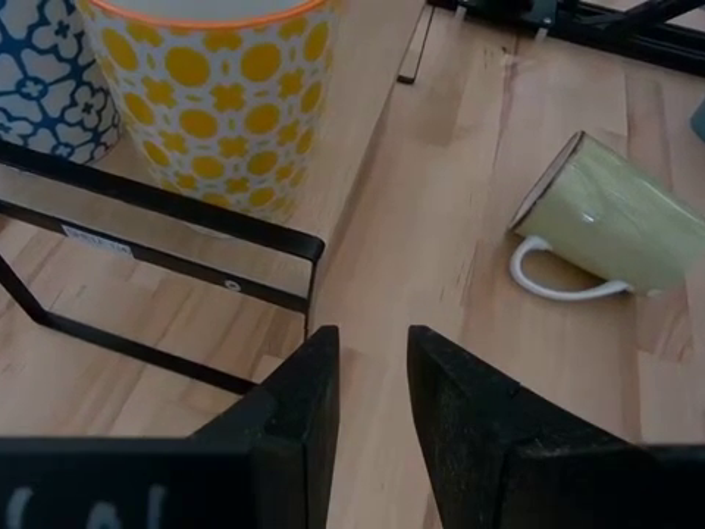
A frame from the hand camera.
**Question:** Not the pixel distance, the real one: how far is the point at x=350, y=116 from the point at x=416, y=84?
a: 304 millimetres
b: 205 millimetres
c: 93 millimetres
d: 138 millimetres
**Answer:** a

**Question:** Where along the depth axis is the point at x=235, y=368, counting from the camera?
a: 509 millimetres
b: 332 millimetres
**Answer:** b

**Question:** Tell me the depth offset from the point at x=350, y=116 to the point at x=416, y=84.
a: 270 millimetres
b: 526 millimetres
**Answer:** a

